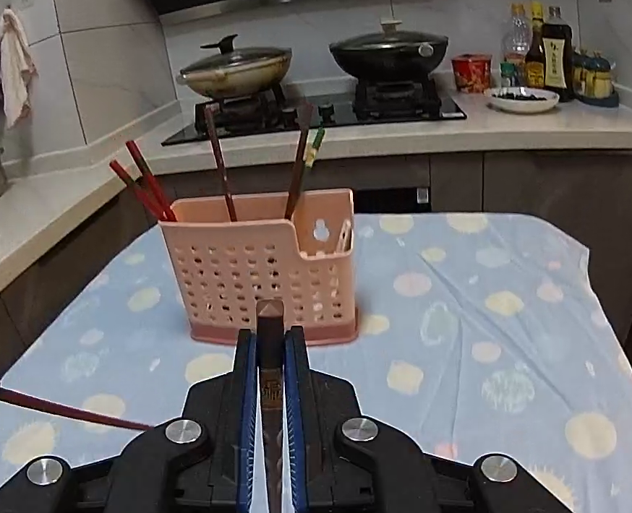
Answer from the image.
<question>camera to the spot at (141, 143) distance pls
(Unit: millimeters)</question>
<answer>That's 1163 mm.</answer>
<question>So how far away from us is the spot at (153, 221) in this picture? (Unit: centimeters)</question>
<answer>Looks like 109.0 cm.</answer>
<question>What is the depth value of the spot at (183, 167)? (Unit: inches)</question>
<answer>Its depth is about 39.2 in.</answer>
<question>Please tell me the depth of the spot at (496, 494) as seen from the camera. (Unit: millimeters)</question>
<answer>Around 66 mm.</answer>
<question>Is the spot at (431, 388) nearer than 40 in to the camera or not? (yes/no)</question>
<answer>yes</answer>
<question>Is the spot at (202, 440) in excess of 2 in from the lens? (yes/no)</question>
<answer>yes</answer>
